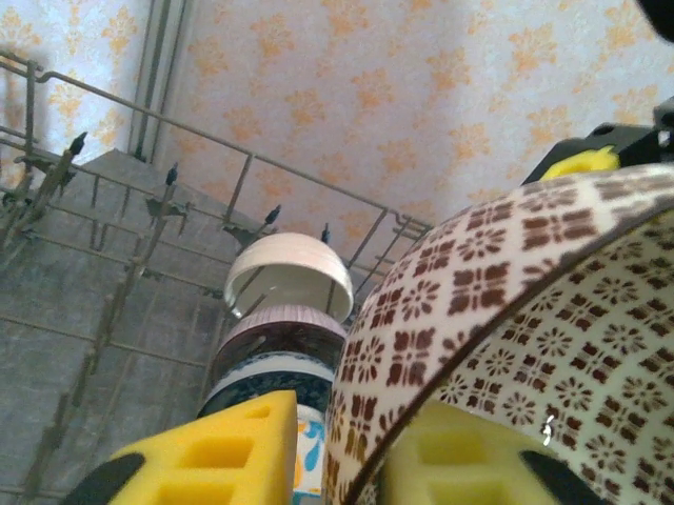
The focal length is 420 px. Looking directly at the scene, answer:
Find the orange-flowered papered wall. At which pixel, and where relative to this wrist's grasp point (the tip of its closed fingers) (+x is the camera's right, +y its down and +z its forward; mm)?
(421,105), offset (113, -223, 433)

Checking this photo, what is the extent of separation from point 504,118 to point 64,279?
524 mm

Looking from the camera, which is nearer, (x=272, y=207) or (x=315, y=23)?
(x=315, y=23)

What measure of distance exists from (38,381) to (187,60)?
431mm

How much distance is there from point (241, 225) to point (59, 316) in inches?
7.17

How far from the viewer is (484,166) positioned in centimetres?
55.2

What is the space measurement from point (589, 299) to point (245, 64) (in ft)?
1.74

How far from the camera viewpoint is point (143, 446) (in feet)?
0.22

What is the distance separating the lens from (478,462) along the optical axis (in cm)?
6.7

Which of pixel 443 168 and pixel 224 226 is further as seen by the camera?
pixel 443 168

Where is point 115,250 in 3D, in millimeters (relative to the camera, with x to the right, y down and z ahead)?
(-232, -3, 441)

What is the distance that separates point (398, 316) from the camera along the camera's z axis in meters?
0.07

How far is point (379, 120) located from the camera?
1.793ft

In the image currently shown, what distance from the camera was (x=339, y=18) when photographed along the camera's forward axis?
0.49m

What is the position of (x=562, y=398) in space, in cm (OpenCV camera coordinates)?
(7.3, 4.6, 12.9)

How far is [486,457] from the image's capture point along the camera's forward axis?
2.62 inches

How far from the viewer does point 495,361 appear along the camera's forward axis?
0.424ft

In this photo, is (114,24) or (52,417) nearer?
(52,417)
